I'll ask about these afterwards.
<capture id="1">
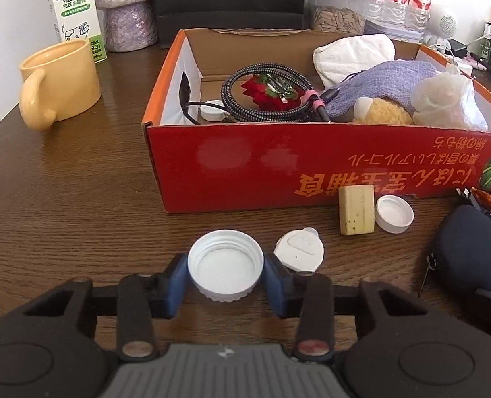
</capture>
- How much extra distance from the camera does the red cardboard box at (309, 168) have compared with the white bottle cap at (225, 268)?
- 3.5 cm behind.
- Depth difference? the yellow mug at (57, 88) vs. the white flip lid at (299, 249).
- It's 10.2 cm deeper.
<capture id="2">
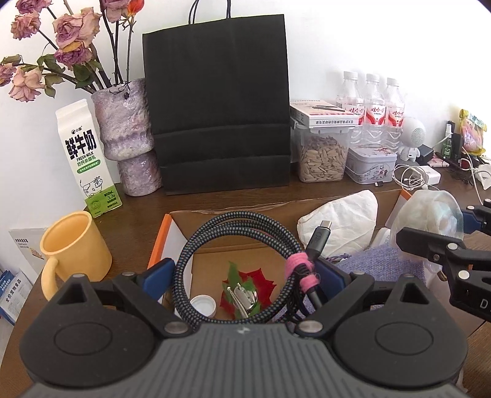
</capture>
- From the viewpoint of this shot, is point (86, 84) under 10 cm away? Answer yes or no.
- No
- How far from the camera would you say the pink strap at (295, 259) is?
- Looks like 13.1 cm.
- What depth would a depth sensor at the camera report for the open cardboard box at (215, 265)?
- Close to 29.0 cm.
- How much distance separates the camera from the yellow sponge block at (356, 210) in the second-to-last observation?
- Depth: 18.3 cm.
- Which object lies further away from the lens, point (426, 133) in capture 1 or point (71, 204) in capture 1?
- Point (71, 204) in capture 1.
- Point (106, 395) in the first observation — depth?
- Estimated at 4.3 cm.
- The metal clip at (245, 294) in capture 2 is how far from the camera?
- The metal clip at (245, 294) in capture 2 sits about 21.1 cm away.
